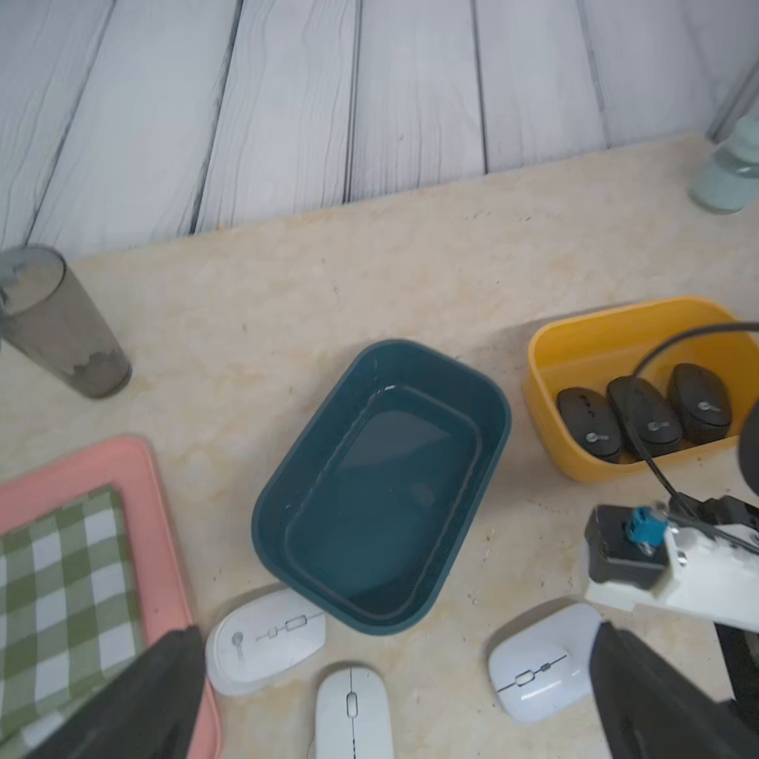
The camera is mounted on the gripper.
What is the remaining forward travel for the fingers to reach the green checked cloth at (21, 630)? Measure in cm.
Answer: 15.9 centimeters
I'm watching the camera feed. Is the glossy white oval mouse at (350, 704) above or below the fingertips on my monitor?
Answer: below
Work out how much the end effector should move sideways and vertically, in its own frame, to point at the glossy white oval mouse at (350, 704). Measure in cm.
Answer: left by 2.2 centimeters; down by 24.7 centimeters
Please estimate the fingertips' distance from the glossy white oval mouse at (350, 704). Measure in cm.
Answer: 27.7 centimeters
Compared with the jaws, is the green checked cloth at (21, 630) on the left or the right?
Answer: left
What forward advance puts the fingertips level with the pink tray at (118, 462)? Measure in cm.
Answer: 28.8 centimeters
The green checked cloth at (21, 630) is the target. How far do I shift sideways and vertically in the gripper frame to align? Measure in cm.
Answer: left by 28.5 centimeters; down by 21.8 centimeters
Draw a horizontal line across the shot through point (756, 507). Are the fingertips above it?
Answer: no
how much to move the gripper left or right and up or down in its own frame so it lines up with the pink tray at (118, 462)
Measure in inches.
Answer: left by 10.3 inches; down by 6.2 inches
